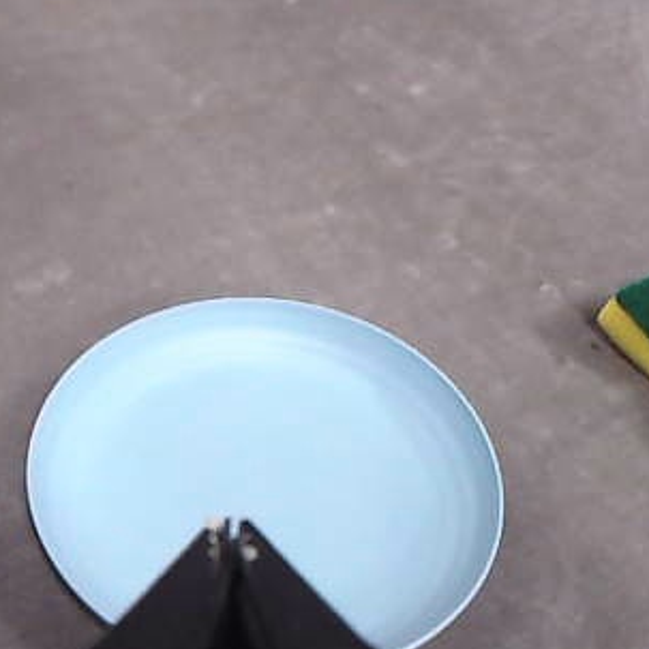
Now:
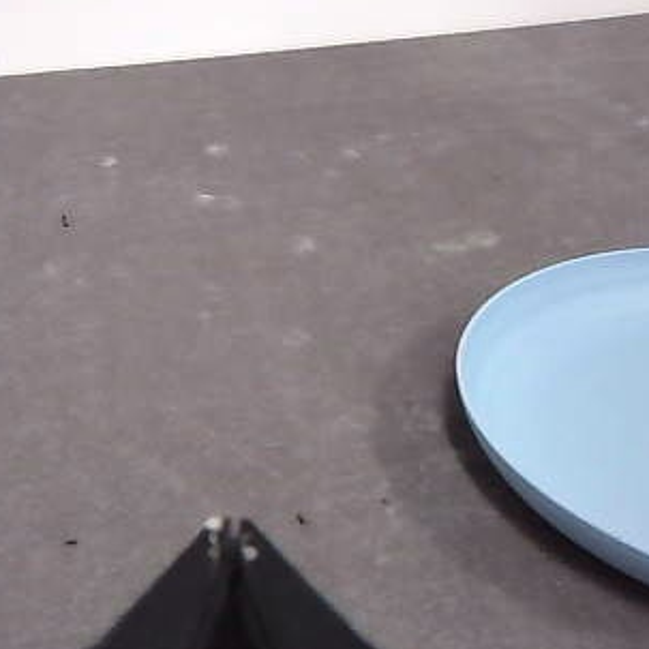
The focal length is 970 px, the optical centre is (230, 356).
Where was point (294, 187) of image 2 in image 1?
out of view
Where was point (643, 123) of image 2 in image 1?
[196, 100]
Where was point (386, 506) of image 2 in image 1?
out of view
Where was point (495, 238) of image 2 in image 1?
[68, 271]
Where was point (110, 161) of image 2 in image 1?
out of view
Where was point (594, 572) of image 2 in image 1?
hidden
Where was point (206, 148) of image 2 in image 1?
out of view
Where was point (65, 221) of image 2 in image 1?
out of view
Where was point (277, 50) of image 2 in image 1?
out of view
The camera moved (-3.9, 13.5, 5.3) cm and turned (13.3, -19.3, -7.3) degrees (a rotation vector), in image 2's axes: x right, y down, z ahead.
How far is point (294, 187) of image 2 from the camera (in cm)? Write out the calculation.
In image 1: out of view, so can't triangulate
Estimated depth ~ 54.4 cm
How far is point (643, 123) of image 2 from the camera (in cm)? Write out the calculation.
In image 1: (196, 100)
Lens distortion: small
Without the rotation = (196, 100) rotated by (-13.3, 19.3, 7.3) degrees = (548, 345)
Disparity in y = 345 - 123 = 222 px
Pixels from centre = 345 - 356 = -11 px
Depth = (focal length * move down - pixels from centre * move ahead) / disparity = (970 * 13.5 - (-11) * 5.3) / 222 = (13095 - (-58.3)) / 222 = 13153.3 / 222 = 59.2 cm
